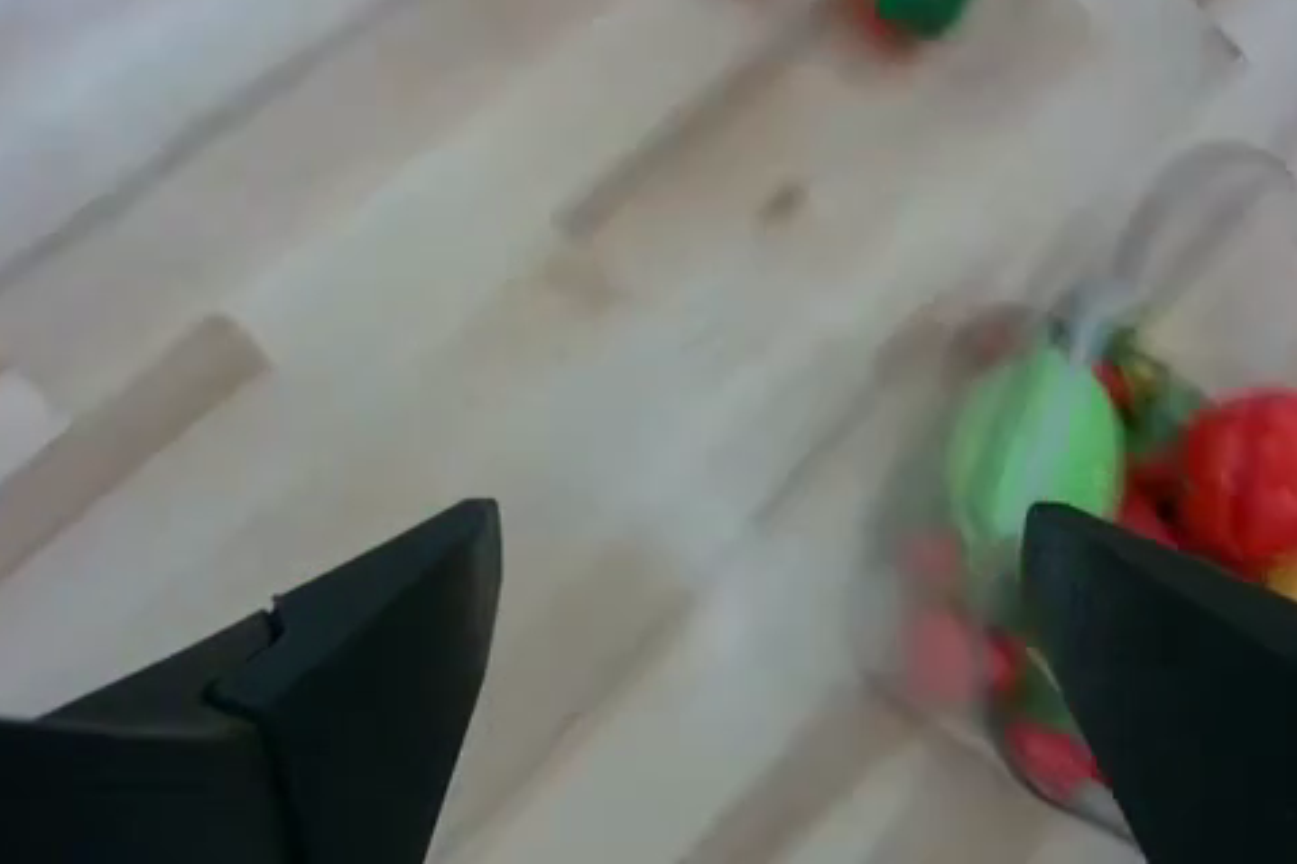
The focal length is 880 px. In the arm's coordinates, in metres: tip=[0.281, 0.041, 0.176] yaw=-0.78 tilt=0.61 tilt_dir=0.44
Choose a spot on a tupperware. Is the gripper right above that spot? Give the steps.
Tupperware: at (1222, 242)
Where the gripper would land: (590, 567)
Gap right in the picture ≈ 0.243 m
Gap up in the picture ≈ 0.125 m
Picture right, in the arm's axes = (cos(yaw), sin(yaw)) = (cos(-0.78), sin(-0.78)) = (0.711, -0.703)
Picture up, in the arm's axes = (-sin(yaw), cos(yaw)) = (0.703, 0.711)
Move = gap right · picture right + gap up · picture up = 0.243 · (0.711, -0.703) + 0.125 · (0.703, 0.711) = (0.261, -0.082) m
Goal = tip + move = (0.281, 0.041) + (0.261, -0.082) = (0.542, -0.041) m
Distance to move = √(0.261² + (-0.082)²) = 0.274 m
Lined up (within 0.02 m)? 0.274 ≥ 0.02, so no
